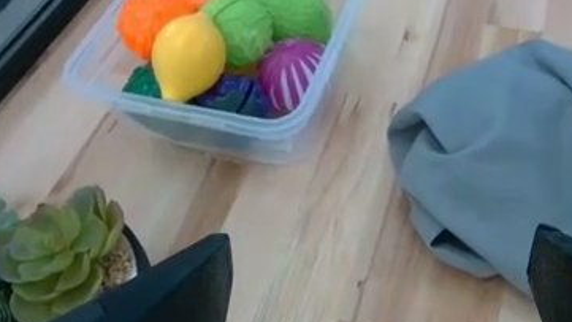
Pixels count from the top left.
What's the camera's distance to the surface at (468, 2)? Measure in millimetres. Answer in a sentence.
The camera sees the surface at (468, 2) at a depth of 418 mm.
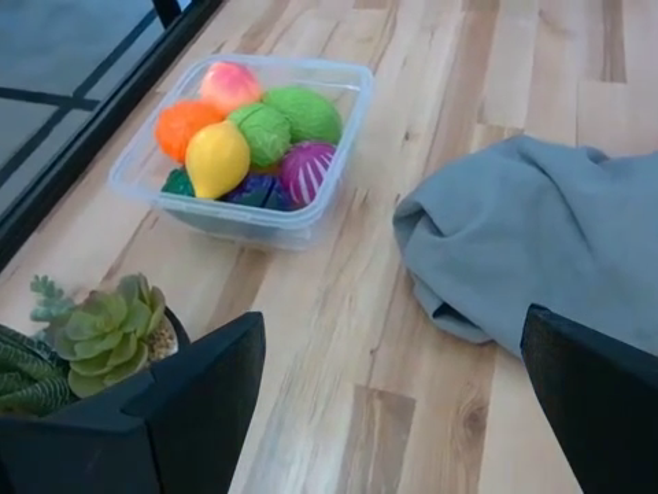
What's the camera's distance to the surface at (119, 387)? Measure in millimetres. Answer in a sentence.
The camera sees the surface at (119, 387) at a depth of 69 mm.
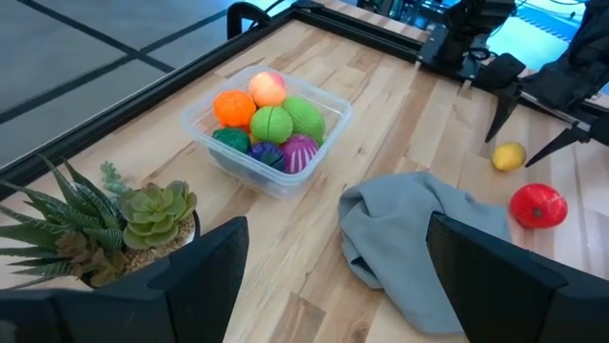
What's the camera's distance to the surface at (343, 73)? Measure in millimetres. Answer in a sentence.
The camera sees the surface at (343, 73) at a depth of 596 mm.
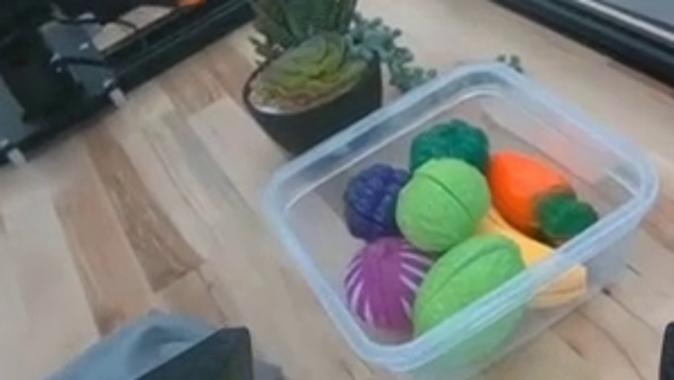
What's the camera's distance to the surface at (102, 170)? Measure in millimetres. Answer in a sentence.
The camera sees the surface at (102, 170) at a depth of 647 mm.
